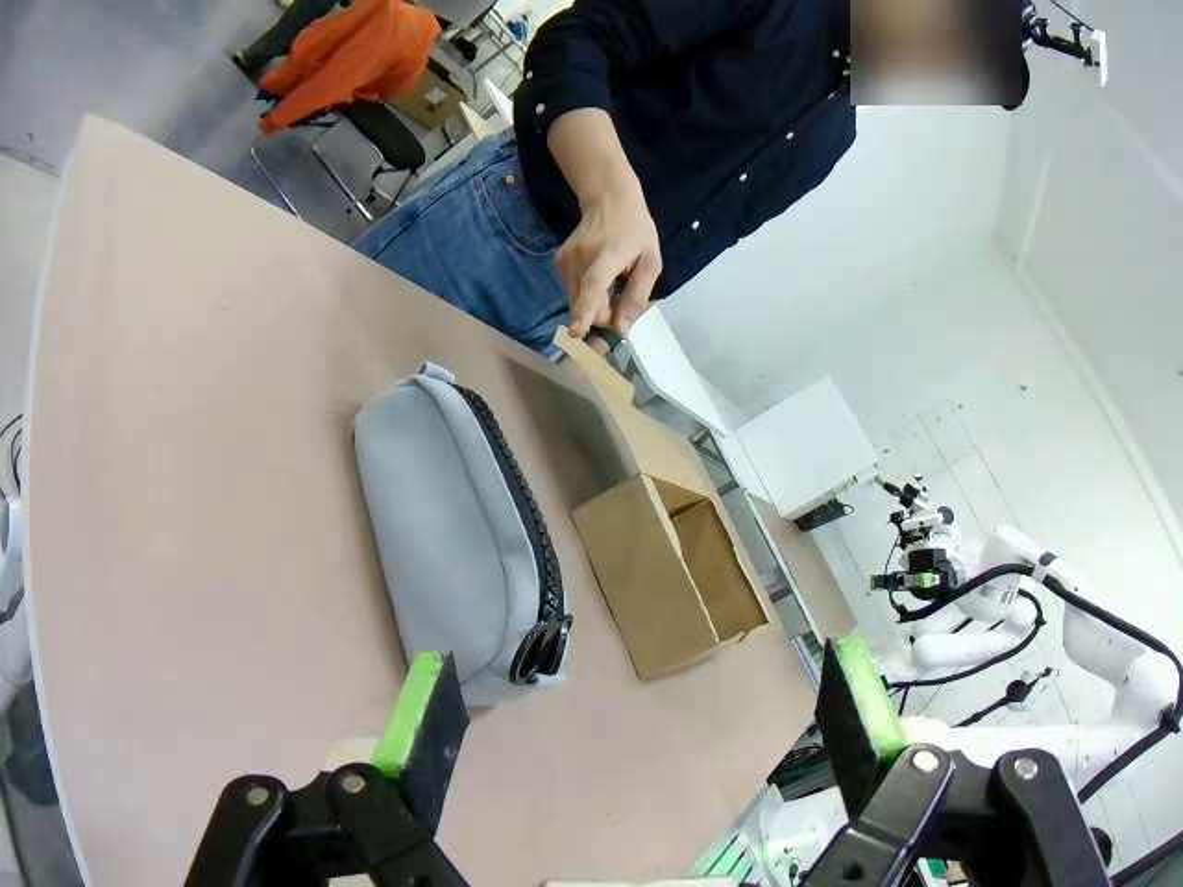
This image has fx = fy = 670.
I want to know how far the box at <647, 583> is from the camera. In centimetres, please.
In camera coordinates, the box at <647, 583> has a depth of 61.9 cm.
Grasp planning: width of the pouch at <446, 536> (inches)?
A gripper closing on the pouch at <446, 536> needs an opening of about 3.9 in.
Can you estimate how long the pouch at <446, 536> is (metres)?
End to end, the pouch at <446, 536> spans about 0.206 m.
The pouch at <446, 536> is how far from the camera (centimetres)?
In camera coordinates, the pouch at <446, 536> has a depth of 37.2 cm.
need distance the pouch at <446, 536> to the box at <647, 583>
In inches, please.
The direct distance between the pouch at <446, 536> and the box at <647, 583> works out to 11.5 in.
